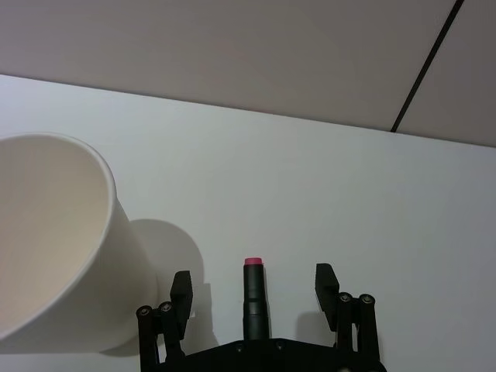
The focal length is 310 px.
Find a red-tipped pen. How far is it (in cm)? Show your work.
Location: (253, 280)
Opposite edges: (243, 299), (267, 298)
Size in pixels = √((267 - 243)² + (299 - 298)²) = 24 px
True size ≈ 1.5 cm
Distance from the camera = focal length × true size / size in pixels = 310 × 1.5 / 24 = 19.4 cm
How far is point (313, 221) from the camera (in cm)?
24.3
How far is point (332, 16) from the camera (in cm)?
20.6
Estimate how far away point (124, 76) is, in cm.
30.9
